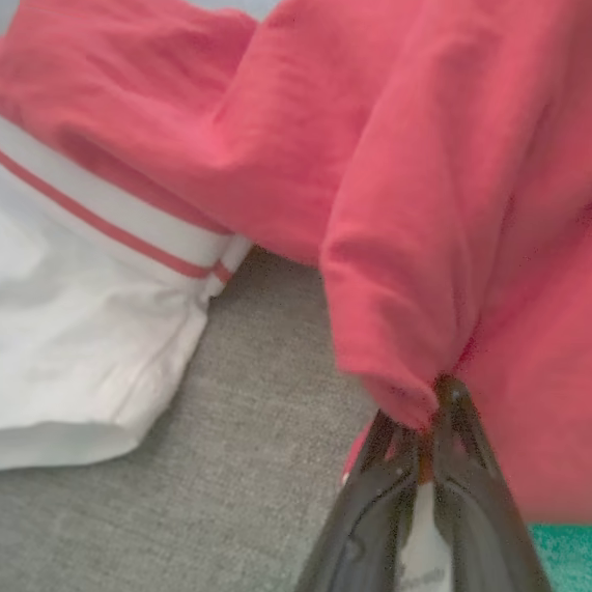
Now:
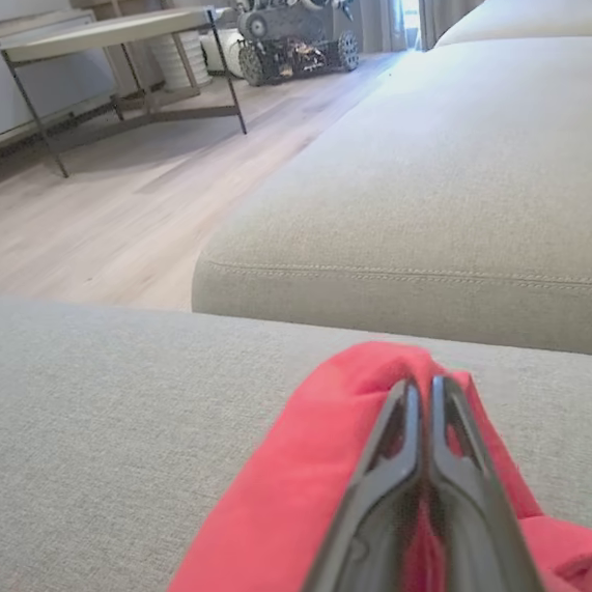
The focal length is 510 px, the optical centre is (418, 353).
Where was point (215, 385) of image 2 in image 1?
out of view
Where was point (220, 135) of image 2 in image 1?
out of view
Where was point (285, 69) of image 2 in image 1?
out of view
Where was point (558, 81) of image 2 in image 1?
out of view
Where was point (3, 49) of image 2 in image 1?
out of view
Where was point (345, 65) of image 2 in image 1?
out of view
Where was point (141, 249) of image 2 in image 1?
hidden
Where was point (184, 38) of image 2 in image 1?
out of view
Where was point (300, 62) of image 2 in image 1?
out of view
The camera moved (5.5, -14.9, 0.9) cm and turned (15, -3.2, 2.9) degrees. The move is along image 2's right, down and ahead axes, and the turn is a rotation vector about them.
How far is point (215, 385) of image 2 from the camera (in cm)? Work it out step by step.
In image 1: out of view, so can't triangulate
Depth ~ 32.2 cm
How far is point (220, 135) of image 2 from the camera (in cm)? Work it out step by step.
In image 1: out of view, so can't triangulate
Depth ~ 224.2 cm
